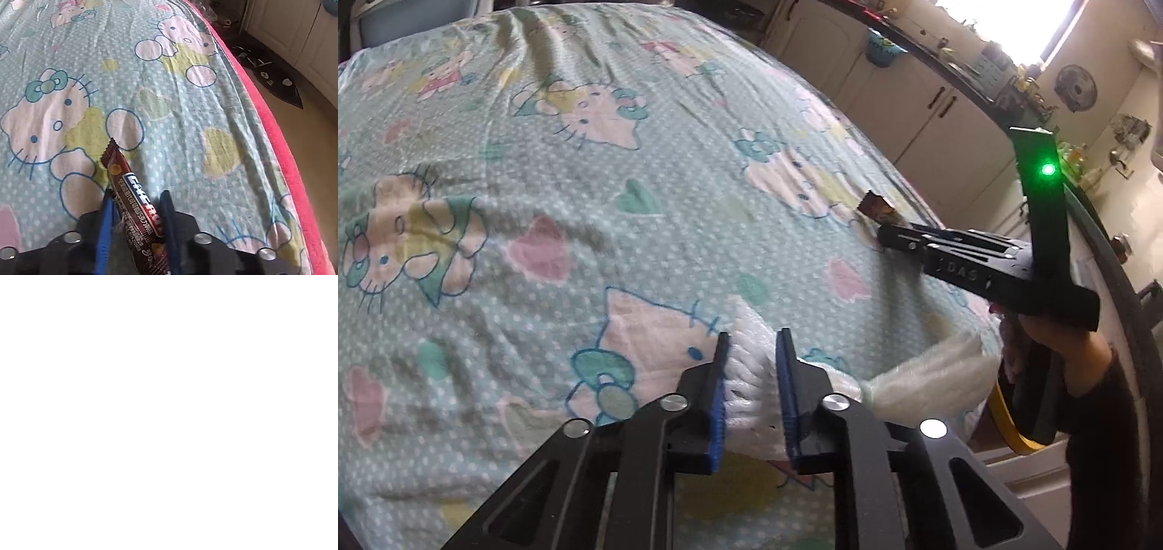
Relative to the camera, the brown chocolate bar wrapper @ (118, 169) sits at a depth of 4.6 inches.
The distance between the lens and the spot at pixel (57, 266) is 2.2 inches.
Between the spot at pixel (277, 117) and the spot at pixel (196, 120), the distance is 39.8 inches.
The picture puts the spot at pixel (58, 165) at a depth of 5.1 inches.
